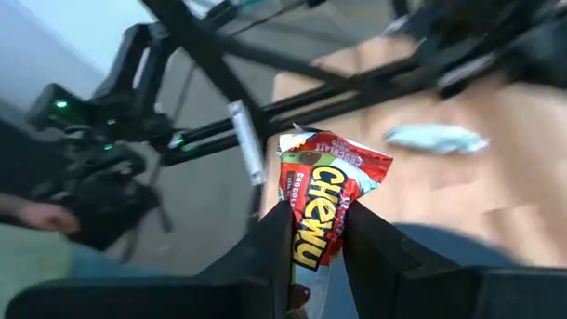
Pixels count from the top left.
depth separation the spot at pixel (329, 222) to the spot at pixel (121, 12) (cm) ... 232.4
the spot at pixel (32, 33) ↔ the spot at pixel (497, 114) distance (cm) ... 267.3
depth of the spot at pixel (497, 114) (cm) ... 41.1
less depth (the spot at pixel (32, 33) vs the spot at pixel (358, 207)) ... spot at pixel (358, 207)
